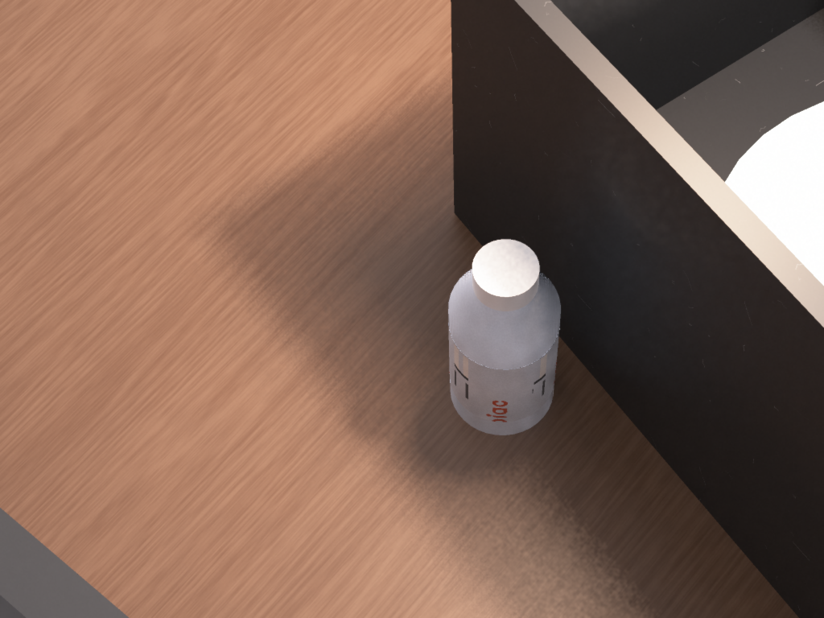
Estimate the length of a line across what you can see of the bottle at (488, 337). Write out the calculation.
Real span ≈ 5.0 cm
Edge pixels: (449, 337), (558, 337)
Span in pixels = 558 - 449 = 109 px
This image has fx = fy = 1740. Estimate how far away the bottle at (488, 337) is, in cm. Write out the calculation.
Distance from the camera = focal length · real span / span in pixels = 1740 · 5.0 / 109 = 79.8 cm
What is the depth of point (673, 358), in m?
0.777
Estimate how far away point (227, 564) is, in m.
0.835
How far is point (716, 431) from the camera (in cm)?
77.9
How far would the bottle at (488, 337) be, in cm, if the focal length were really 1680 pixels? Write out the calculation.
Distance from the camera = focal length · real span / span in pixels = 1680 · 5.0 / 109 = 77.1 cm
